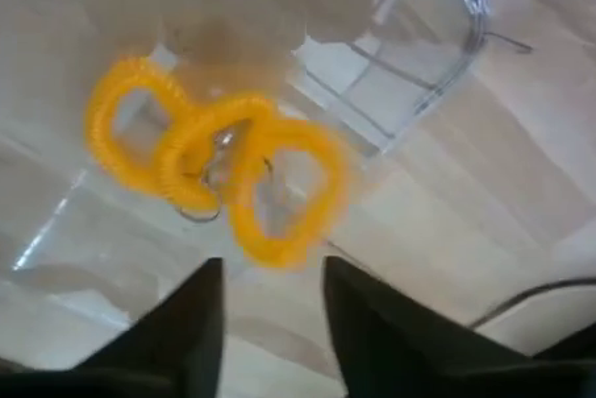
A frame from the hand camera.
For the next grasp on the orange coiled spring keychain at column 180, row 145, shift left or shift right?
left
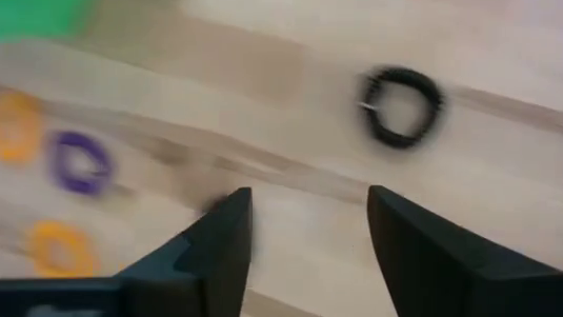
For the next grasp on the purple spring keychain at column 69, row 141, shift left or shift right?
left
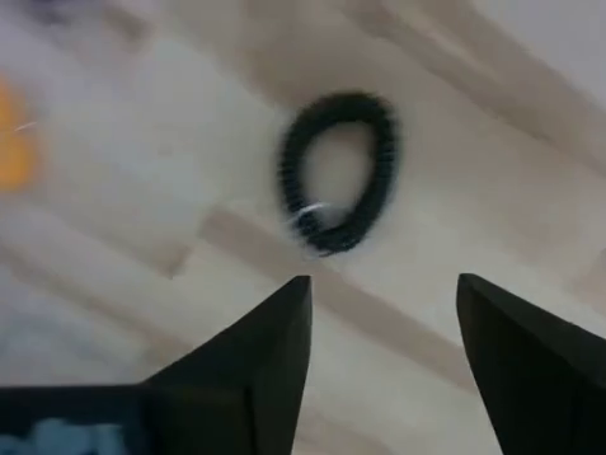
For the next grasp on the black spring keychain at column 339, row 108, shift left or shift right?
left
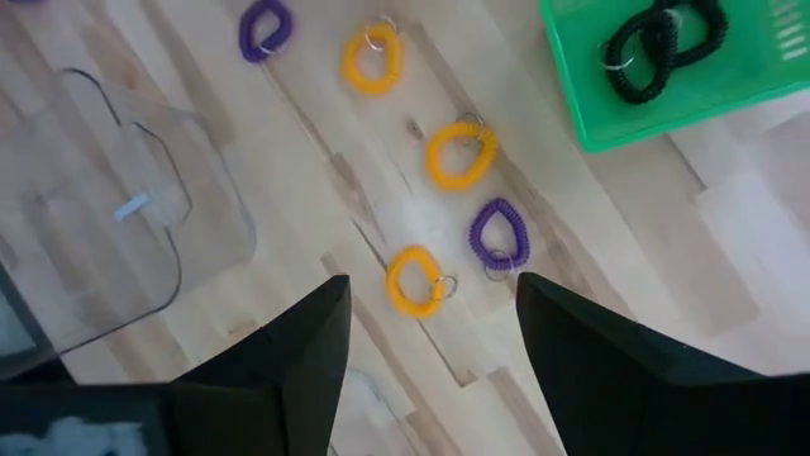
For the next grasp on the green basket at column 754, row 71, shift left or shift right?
right
